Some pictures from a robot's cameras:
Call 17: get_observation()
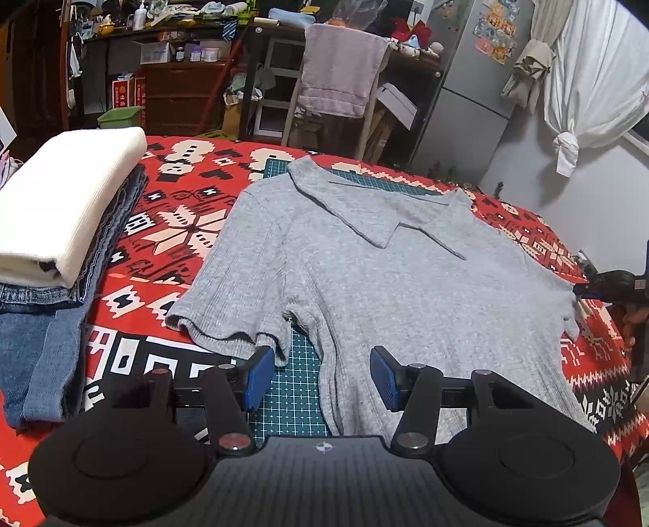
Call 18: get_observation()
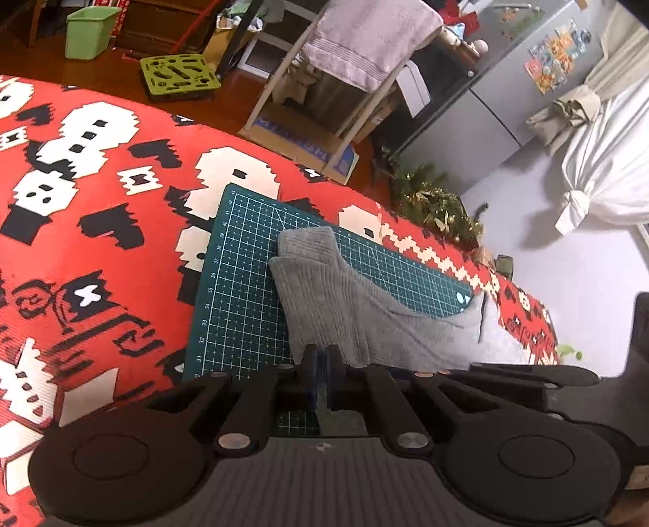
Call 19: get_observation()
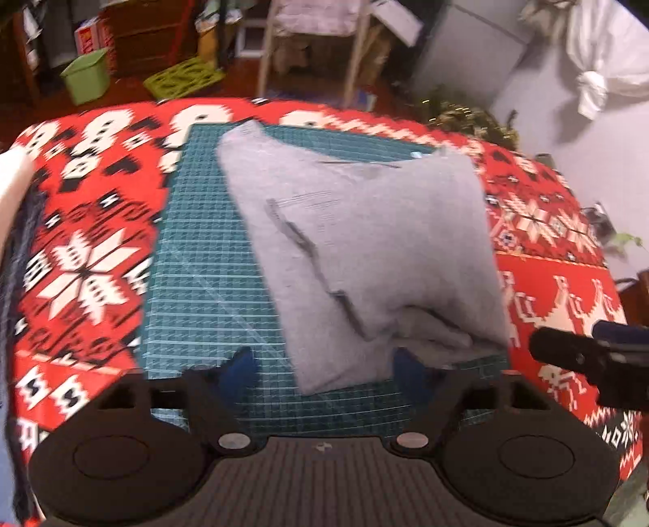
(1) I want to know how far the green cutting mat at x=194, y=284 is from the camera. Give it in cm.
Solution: 20.4
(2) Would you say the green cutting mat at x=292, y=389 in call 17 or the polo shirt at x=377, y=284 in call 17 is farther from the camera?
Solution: polo shirt
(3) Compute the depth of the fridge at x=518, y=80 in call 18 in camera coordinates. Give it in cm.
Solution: 93.0
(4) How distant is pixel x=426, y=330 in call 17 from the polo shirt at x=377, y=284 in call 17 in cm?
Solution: 6.3
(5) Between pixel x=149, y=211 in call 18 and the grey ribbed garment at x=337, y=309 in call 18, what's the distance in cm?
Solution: 13.5
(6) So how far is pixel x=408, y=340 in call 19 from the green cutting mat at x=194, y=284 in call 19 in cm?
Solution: 15.9
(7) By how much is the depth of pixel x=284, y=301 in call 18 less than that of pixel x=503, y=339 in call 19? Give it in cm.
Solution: 3.5
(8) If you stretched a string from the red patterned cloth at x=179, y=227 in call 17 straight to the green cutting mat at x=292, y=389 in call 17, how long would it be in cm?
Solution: 19.8
